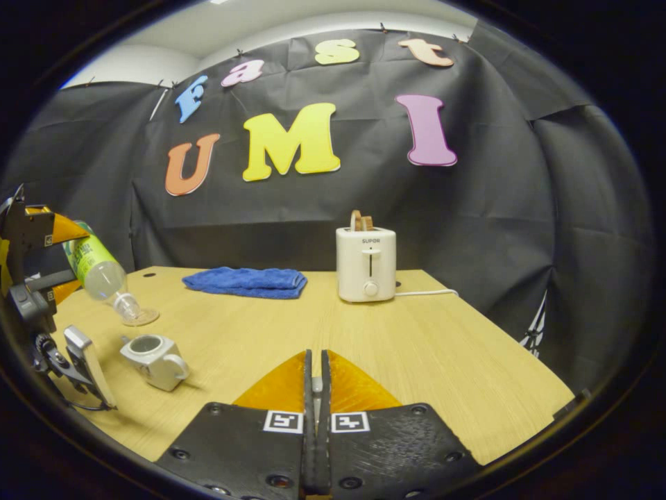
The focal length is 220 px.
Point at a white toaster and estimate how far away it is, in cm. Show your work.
Pixel: (365, 264)
Edges: (336, 264), (395, 264)
Size in the image = 395 - 336 = 59 px
True size ≈ 12.4 cm
Distance from the camera = focal length × true size / size in the image = 220 × 12.4 / 59 = 46.2 cm
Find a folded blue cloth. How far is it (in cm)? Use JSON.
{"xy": [245, 281], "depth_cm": 55.5}
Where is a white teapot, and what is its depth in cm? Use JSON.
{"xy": [153, 358], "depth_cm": 15.3}
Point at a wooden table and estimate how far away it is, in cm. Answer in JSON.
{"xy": [429, 354], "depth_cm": 24.0}
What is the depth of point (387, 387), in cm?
19.1
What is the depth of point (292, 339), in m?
0.320
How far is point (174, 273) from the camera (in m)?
0.738
